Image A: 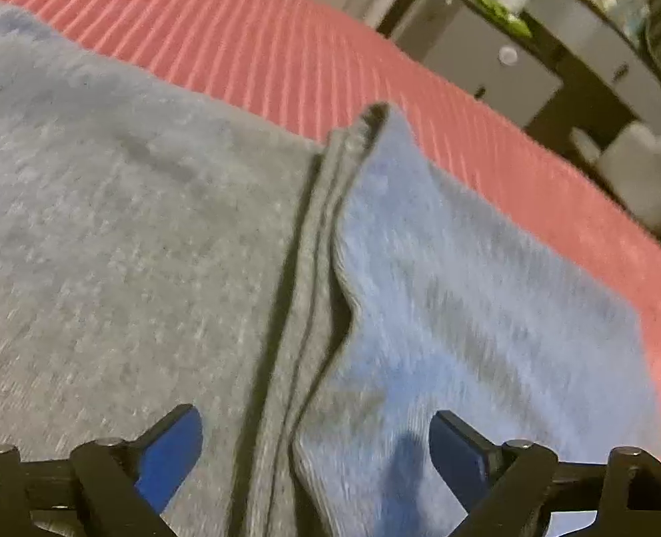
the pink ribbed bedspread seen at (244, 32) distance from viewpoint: 0.37 metres.
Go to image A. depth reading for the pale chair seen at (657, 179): 1.25 metres.
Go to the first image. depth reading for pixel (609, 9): 1.37 metres.
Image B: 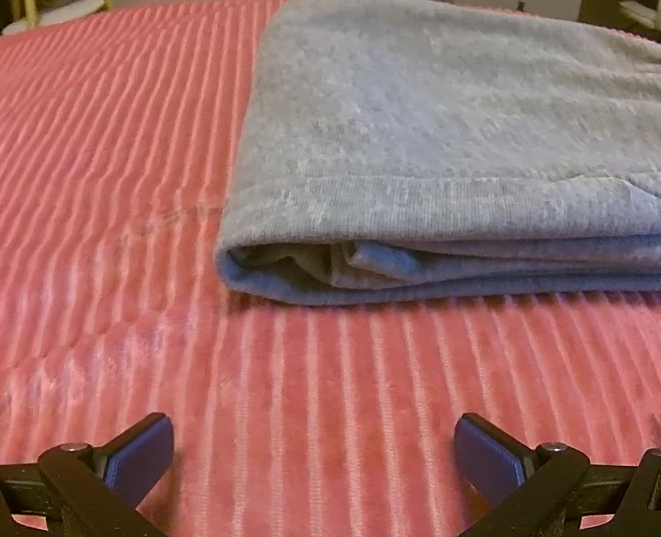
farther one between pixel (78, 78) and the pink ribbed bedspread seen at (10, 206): Pixel (78, 78).
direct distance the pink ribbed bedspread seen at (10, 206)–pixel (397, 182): 0.21 metres.
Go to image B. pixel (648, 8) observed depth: 1.16 metres.
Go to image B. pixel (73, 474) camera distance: 0.08 metres.
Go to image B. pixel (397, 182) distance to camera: 0.16 metres.
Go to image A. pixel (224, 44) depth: 0.34 metres.
